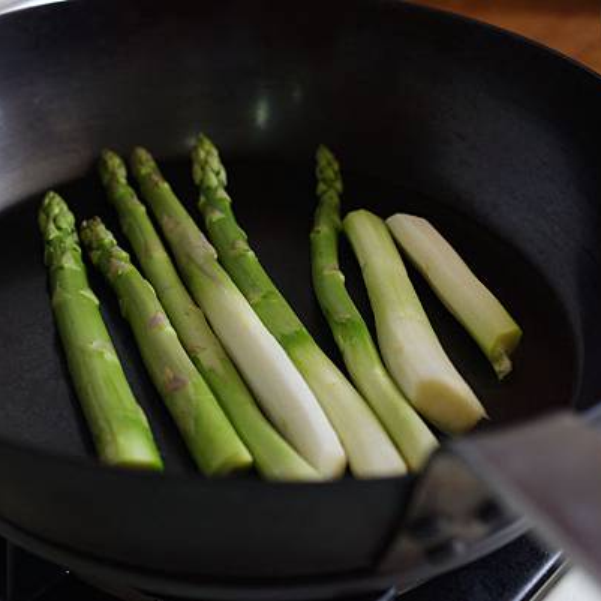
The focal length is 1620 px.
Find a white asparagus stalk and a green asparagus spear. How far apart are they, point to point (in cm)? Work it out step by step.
White asparagus stalk: pixel (409, 331), depth ≈ 51.9 cm
Green asparagus spear: pixel (291, 327), depth ≈ 51.6 cm
Offset in the image plane ≈ 3.8 cm
Depth offset = 51.9 − 51.6 = 0.3 cm
Straight-line distance = √(offset in the image plane² + depth offset²) = √(3.8² + 0.3²) = 3.8 cm
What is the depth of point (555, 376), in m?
0.514
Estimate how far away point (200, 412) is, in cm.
47.8
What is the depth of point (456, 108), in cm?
59.2
